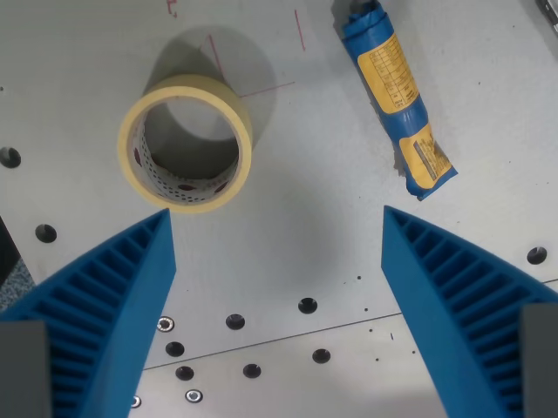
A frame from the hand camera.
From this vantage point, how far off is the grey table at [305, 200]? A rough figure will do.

45 cm

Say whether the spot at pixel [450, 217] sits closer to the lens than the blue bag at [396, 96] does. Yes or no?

no

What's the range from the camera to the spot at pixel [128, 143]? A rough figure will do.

38 cm

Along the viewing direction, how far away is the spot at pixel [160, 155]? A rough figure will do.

43 cm

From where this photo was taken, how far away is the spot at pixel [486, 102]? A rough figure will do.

42 cm

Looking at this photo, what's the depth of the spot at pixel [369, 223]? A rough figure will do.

46 cm

